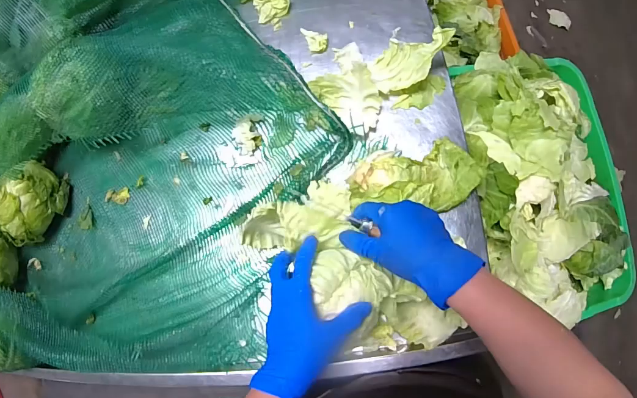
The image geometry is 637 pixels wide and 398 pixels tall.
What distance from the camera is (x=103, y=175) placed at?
0.575 metres

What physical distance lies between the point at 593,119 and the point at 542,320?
2.367 feet

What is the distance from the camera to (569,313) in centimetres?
60.3

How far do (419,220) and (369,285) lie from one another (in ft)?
0.302

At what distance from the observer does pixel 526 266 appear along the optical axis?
1.921 ft

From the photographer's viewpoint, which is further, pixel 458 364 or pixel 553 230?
pixel 553 230

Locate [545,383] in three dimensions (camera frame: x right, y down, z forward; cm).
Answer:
(19.8, 16.1, 25.9)

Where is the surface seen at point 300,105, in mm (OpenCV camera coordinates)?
(-28, -138, 546)

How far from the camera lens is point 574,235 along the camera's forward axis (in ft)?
2.090

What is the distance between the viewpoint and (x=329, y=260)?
0.406 metres

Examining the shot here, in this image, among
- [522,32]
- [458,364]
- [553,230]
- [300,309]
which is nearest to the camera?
[300,309]

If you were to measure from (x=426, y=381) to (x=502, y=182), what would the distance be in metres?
0.361

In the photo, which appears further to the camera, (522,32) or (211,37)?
(522,32)

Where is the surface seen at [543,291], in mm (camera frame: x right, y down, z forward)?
(415, 166, 595)

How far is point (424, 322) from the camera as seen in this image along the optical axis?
0.474m

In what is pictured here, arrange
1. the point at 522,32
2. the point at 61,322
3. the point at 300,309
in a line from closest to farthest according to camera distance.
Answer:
the point at 300,309, the point at 61,322, the point at 522,32

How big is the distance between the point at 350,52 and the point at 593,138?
0.661 m

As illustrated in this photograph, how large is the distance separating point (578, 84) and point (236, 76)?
0.810 metres

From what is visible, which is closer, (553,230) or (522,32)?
(553,230)

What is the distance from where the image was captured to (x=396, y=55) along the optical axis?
1.774 ft

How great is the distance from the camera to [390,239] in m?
0.375

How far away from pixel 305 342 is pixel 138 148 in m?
0.429

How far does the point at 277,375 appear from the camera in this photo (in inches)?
13.18
